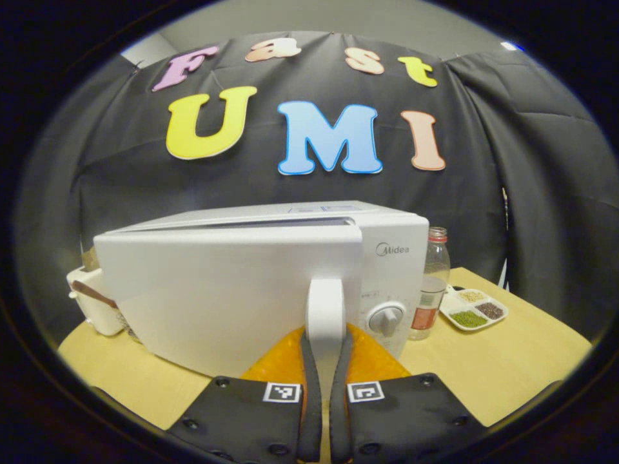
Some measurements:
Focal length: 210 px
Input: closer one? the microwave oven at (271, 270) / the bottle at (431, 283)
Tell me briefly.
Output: The microwave oven, by the look of it.
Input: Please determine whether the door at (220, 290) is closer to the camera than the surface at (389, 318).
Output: Yes
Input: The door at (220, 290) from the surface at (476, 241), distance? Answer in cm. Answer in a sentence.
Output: It's about 97.6 centimeters.
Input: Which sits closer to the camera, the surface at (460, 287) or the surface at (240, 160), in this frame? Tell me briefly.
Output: Should be the surface at (460, 287).
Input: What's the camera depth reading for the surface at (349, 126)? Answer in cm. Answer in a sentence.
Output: The camera is 62.4 centimeters from the surface at (349, 126).
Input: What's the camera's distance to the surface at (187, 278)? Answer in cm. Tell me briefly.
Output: 15.7 centimeters or so.
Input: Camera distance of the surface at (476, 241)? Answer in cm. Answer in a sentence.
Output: The surface at (476, 241) sits about 69.6 centimeters away.
